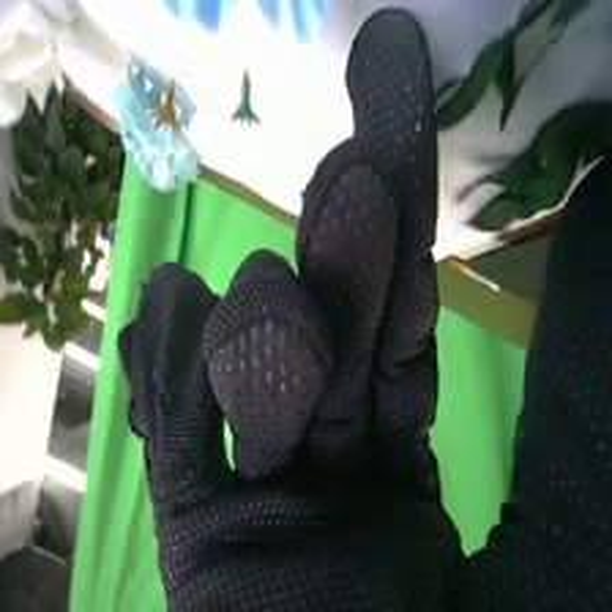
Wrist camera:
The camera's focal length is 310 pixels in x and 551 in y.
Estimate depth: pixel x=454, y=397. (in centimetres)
Looks like 116.9 cm.
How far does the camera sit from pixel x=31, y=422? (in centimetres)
Estimated at 293.4 cm.
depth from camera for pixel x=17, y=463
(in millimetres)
Its depth is about 2859 mm.
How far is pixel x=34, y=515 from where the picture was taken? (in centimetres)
Maybe 317.8 cm.
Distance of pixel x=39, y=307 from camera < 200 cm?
no
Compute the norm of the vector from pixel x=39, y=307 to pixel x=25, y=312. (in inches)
My estimate is 3.3 in.
